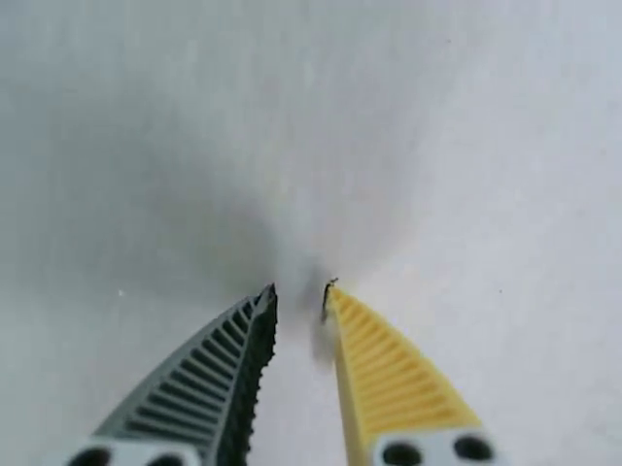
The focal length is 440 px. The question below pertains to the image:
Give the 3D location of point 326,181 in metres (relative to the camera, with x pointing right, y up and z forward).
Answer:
(0.004, 0.015, 0.122)

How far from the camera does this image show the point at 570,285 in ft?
0.438

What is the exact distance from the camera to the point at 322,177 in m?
0.122

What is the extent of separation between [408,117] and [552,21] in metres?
0.043

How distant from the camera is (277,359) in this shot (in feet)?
0.449

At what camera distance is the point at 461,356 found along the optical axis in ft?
0.455

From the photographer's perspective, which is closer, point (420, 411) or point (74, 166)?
point (420, 411)

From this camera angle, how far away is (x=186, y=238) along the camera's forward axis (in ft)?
0.412

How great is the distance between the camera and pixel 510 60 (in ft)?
0.378

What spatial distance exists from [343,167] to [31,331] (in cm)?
10.5

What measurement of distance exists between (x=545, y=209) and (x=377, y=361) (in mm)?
68

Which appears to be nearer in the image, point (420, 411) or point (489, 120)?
point (420, 411)

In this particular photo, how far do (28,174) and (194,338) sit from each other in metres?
0.066

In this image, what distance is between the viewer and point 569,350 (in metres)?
0.139

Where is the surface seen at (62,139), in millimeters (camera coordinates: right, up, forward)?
(-66, 25, 117)

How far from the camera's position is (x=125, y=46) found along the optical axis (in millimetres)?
112

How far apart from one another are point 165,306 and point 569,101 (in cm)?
12.7

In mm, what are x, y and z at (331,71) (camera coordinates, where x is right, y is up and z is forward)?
(5, 43, 114)

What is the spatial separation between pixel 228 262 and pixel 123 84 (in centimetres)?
5.5

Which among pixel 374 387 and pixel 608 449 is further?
pixel 608 449

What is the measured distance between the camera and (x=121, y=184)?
0.397 feet
